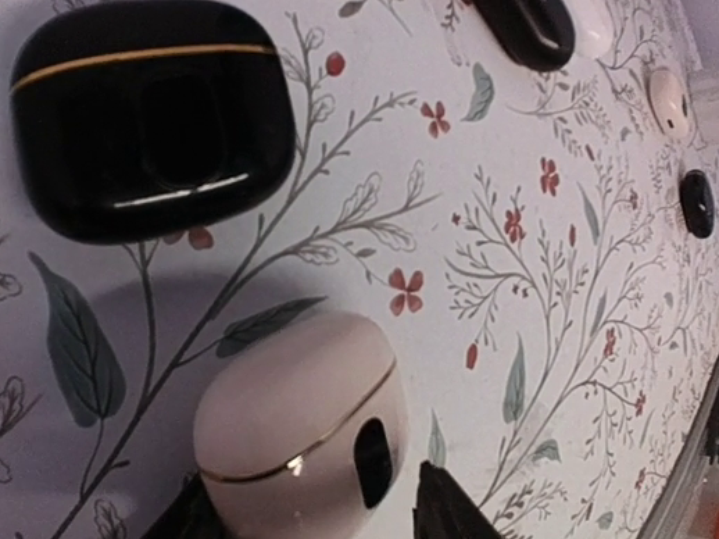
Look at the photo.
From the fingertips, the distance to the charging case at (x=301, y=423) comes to 3.5 cm.
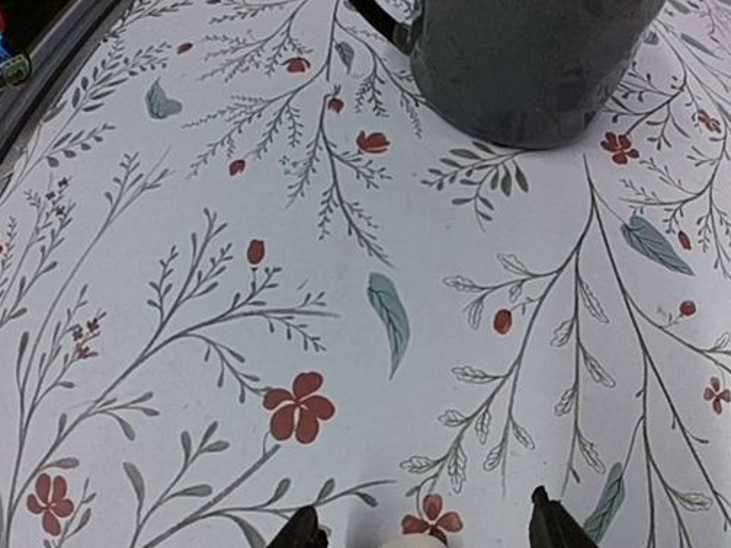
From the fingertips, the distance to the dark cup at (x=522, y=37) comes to 13.4 cm.
